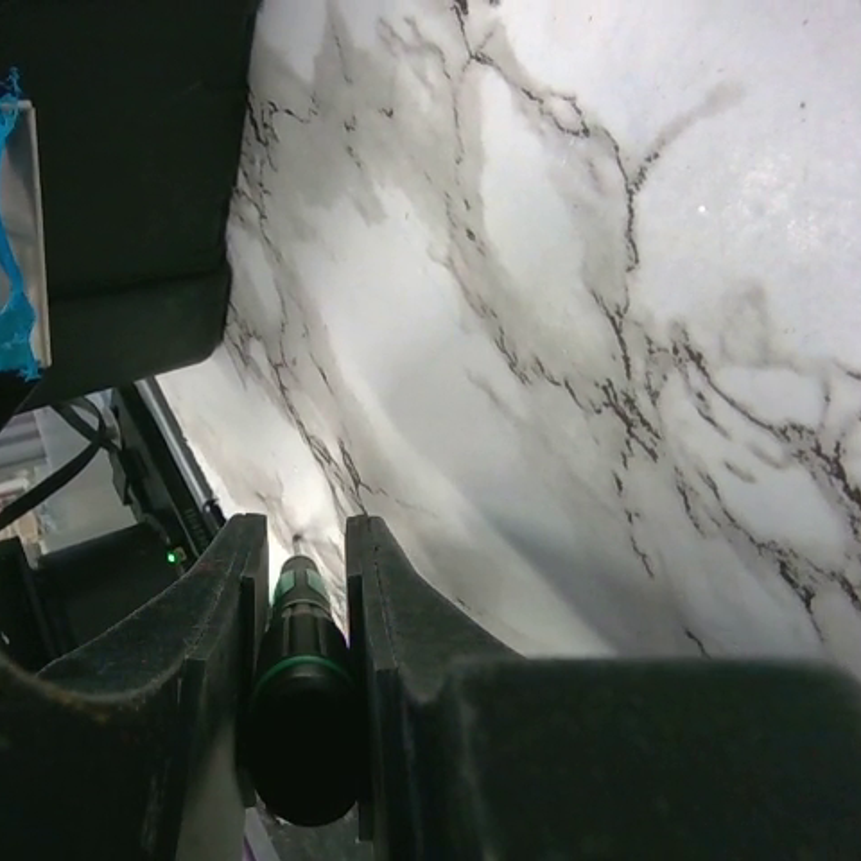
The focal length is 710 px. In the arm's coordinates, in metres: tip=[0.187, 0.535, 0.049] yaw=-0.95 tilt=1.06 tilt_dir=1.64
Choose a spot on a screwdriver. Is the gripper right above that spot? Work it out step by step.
Screwdriver: at (300, 691)
Going straight down, the gripper lands at: (434, 487)
Error right in the image ≈ 0.049 m, ignoring height (the point only appears left of the landing spot because of the viewpoint)
Error up in the image ≈ 0.009 m, ignoring height (the point only appears below the landing spot because of the viewpoint)
Image right, in the arm's axes = (cos(yaw), sin(yaw)) = (cos(-0.95), sin(-0.95)) = (0.582, -0.813)
Image up, in the arm's axes = (-sin(yaw), cos(yaw)) = (0.813, 0.582)
Move = error right × image right + error up × image up = 0.049 × (0.582, -0.813) + 0.009 × (0.813, 0.582) = (0.036, -0.035) m
Target = tip + move = (0.187, 0.535) + (0.036, -0.035) = (0.223, 0.500) m
Length of the move = √(0.036² + (-0.035)²) = 0.050 m
Lined up (within 0.02 m)? 0.050 ≥ 0.02, so no
